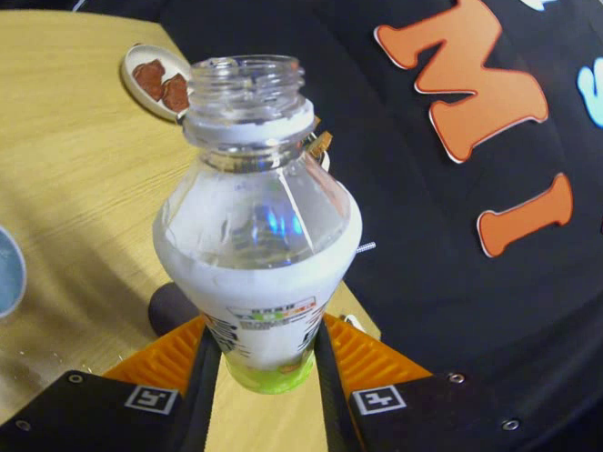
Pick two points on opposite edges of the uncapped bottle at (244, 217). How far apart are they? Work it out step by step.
Actual span ≈ 5.6 cm
Edge pixels: (167, 200), (358, 244)
Span in the image = sqrt((358 - 167)^2 + (244 - 200)^2) = 196 px
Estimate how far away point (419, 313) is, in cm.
66.1
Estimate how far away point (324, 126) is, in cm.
59.6
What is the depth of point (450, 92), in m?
0.47
